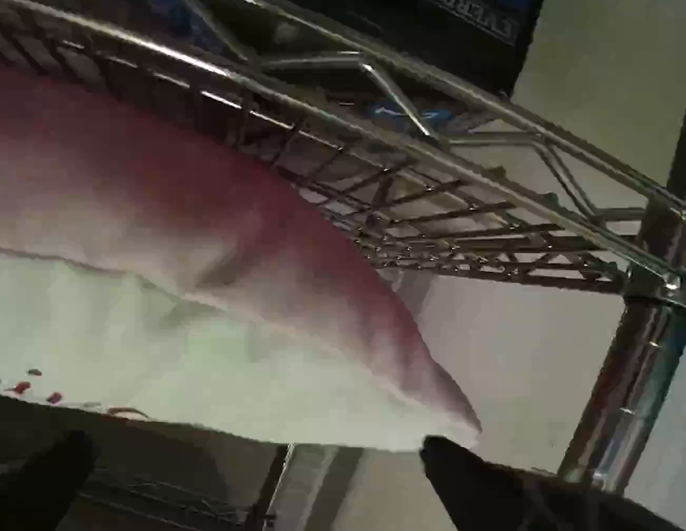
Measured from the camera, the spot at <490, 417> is 0.74m away.
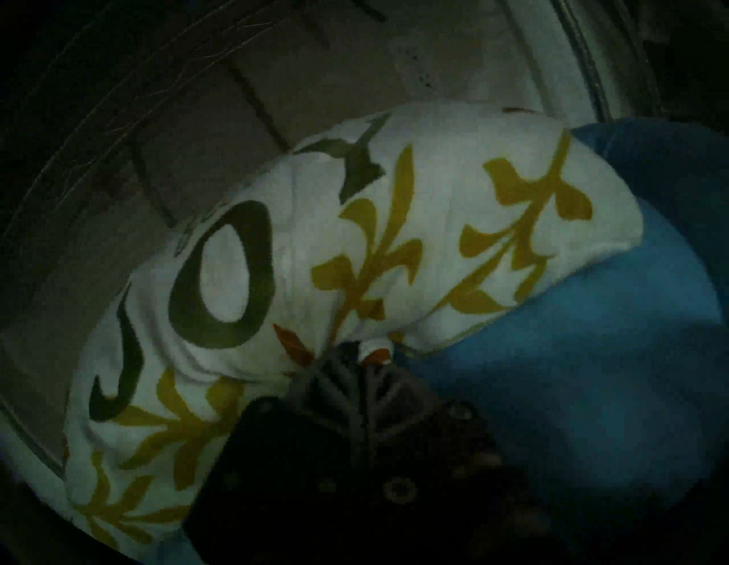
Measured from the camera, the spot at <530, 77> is 0.40m away.
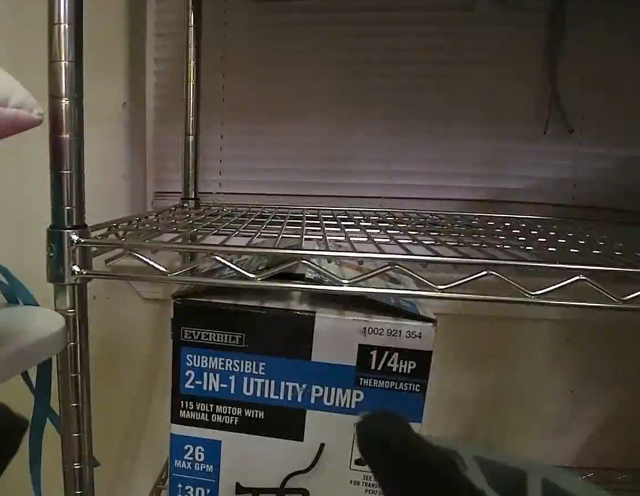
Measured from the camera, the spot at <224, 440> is 0.43m away.
